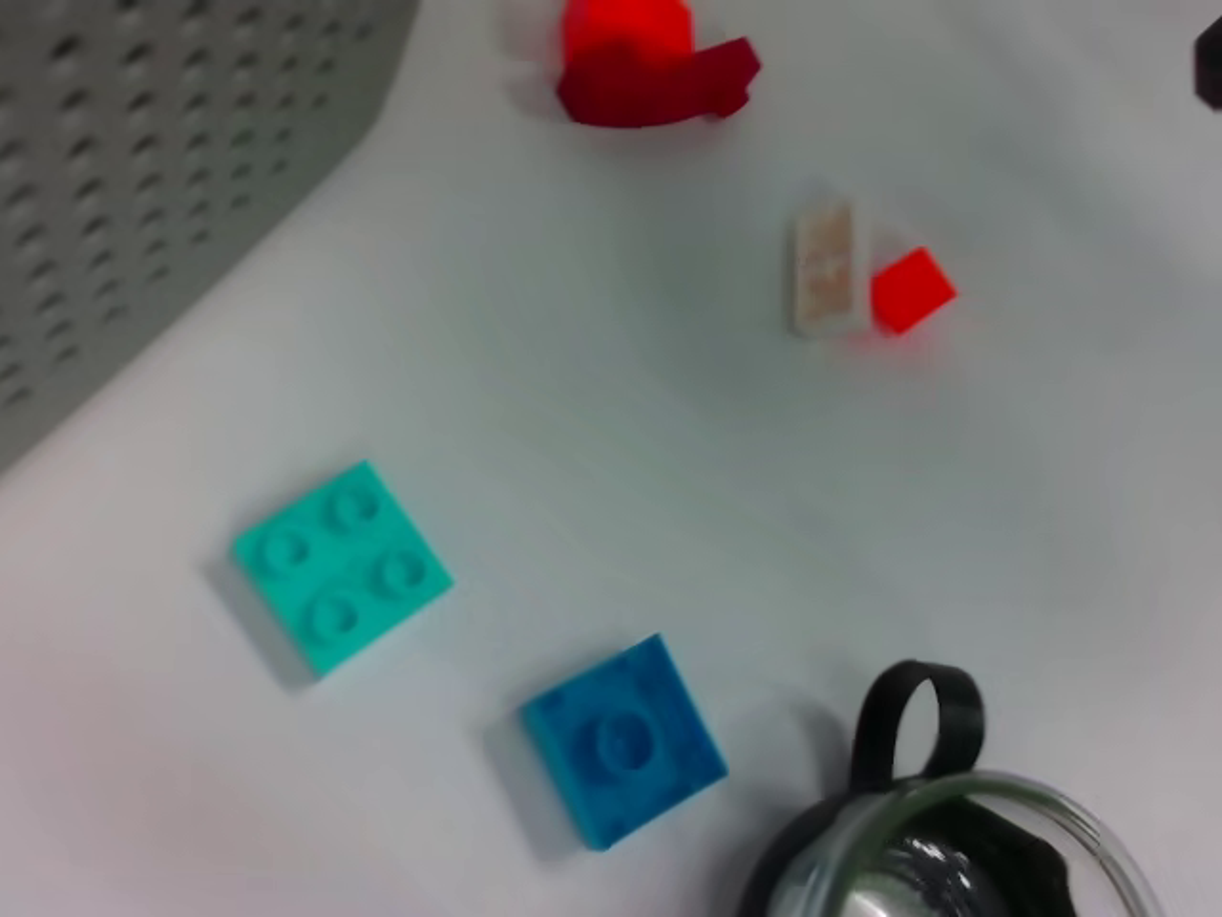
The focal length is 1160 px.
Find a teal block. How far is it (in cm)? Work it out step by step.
Location: (340, 564)
Edge pixels: (273, 611), (407, 519)
Apparent span = √((407 − 273)² + (611 − 519)²) = 163 px
Actual span ≈ 3.1 cm
Depth = focal length × actual span ÷ apparent span = 1160 × 3.1 ÷ 163 = 22.1 cm
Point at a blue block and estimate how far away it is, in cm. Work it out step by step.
Location: (621, 736)
Edge pixels: (553, 781), (695, 709)
Apparent span = √((695 − 553)² + (781 − 709)²) = 159 px
Actual span ≈ 3.2 cm
Depth = focal length × actual span ÷ apparent span = 1160 × 3.2 ÷ 159 = 23.3 cm
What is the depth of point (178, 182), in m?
0.182
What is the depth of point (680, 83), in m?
0.285
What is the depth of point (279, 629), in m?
0.229
